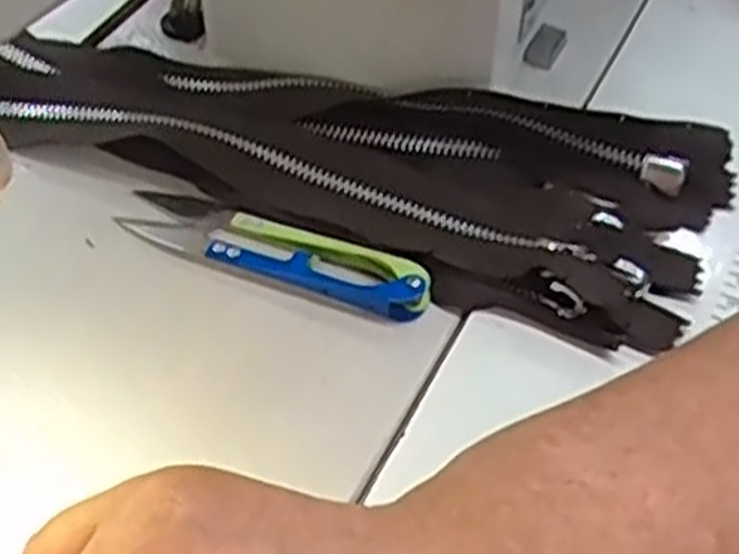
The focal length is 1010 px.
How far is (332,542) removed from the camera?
7.68 inches

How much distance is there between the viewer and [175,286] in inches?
12.23

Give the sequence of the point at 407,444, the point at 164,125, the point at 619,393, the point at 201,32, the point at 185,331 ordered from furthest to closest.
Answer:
the point at 201,32, the point at 164,125, the point at 185,331, the point at 407,444, the point at 619,393

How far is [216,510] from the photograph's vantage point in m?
0.194

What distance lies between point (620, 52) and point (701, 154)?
7.6cm

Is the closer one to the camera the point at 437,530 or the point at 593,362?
the point at 437,530

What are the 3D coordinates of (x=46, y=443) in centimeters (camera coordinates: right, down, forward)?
(-9.1, 4.7, 28.4)

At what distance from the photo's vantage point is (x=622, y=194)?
33.3cm

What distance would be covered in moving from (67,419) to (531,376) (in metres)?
0.134

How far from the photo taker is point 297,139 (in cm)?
33.9

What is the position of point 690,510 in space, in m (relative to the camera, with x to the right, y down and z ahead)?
(0.064, 0.047, 0.201)

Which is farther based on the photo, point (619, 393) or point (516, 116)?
point (516, 116)

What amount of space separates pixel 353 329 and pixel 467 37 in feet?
0.364

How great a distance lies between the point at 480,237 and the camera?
12.47 inches

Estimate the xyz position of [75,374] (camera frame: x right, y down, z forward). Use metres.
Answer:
(-0.087, 0.029, 0.298)

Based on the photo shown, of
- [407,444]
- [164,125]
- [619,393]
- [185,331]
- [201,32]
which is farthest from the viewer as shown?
[201,32]

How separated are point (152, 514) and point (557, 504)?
7.9cm

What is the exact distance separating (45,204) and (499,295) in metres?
0.152

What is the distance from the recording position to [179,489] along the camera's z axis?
0.641 feet

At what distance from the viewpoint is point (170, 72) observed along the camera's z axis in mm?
364

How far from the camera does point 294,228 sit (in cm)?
31.9

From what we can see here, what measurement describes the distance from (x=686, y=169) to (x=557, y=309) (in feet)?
0.237

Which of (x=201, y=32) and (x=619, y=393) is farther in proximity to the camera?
(x=201, y=32)
